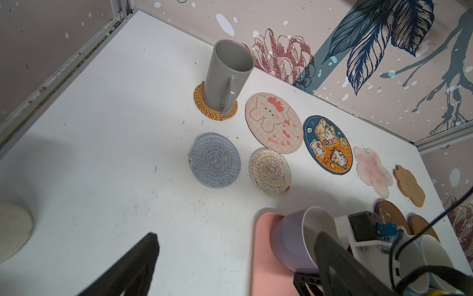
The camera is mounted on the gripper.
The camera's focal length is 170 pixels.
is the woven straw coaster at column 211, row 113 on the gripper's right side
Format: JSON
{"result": false}
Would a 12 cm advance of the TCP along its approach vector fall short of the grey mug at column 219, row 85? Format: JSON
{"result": true}
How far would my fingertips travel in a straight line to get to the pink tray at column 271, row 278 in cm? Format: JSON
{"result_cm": 25}
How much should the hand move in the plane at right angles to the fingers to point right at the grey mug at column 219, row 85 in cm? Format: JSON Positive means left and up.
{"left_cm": 3, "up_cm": 4}
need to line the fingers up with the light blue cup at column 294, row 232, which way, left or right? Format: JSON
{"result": "right"}
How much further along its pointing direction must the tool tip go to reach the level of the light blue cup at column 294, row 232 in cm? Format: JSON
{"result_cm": 10}
